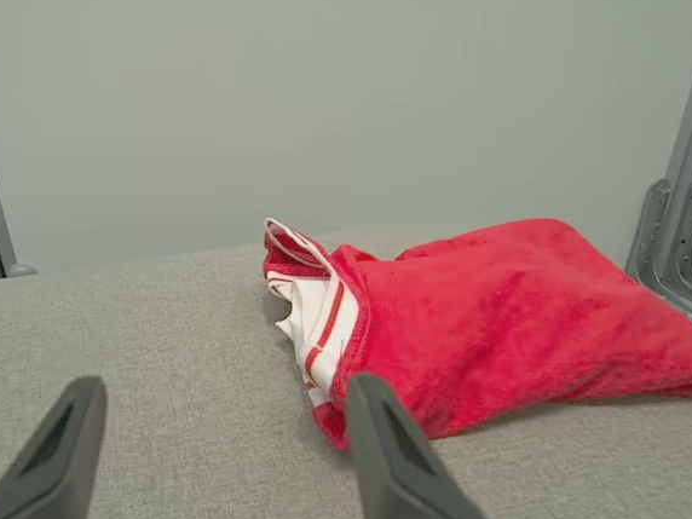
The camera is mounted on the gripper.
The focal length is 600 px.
<question>From where the camera stands, is point column 84, row 238 or point column 640, row 18 closer? Use a full sentence.</question>
<answer>Weighing point column 84, row 238 against point column 640, row 18 for camera distance, the nearer is point column 84, row 238.</answer>
<question>What's the depth to point column 126, row 42? Use a full sentence.</question>
<answer>Relative to the camera, point column 126, row 42 sits at a depth of 68.2 cm.</answer>
<question>What distance separates point column 405, row 468 from the camera? Use a full sentence.</question>
<answer>The depth of point column 405, row 468 is 8.3 cm.</answer>
<question>Estimate depth: point column 277, row 113. Use a full sentence.</question>
<answer>Looking through the camera, point column 277, row 113 is about 78.1 cm away.</answer>
